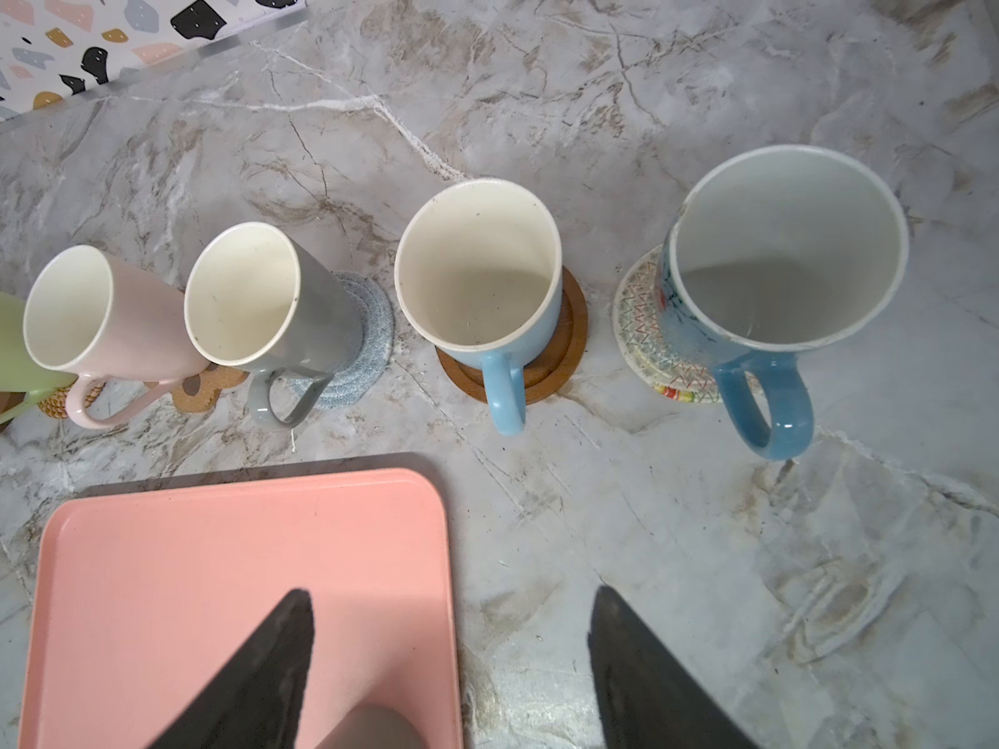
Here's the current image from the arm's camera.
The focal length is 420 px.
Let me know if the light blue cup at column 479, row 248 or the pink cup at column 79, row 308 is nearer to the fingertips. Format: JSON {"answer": "light blue cup"}
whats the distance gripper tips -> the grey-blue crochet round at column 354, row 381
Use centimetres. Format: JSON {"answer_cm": 24.9}
